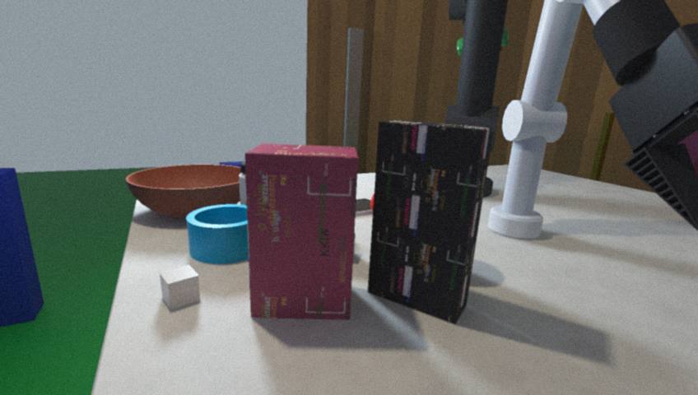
Operator: How far away from the viewer does the bowl seen at [185, 178] sit?
Robot: 68.1 centimeters.
Operator: whether the spot at [397, 276] is farther from the viewer than the box seen at [300, 230]
Robot: Yep.
Operator: I'd like the distance from the camera to the spot at [642, 364].
Robot: 29.0 centimeters.
Operator: From the box seen at [300, 230], how far is the spot at [642, 364]?
Robot: 30.7 centimeters.
Operator: Tell me if the spot at [678, 83] is nearer to the camera than 70 centimeters.
Robot: Yep.
Operator: Estimate the camera's range to the spot at [654, 51].
Robot: 30.4 centimeters.
Operator: Compute the depth of the spot at [626, 67] in camera coordinates.
Robot: 32.0 centimeters.
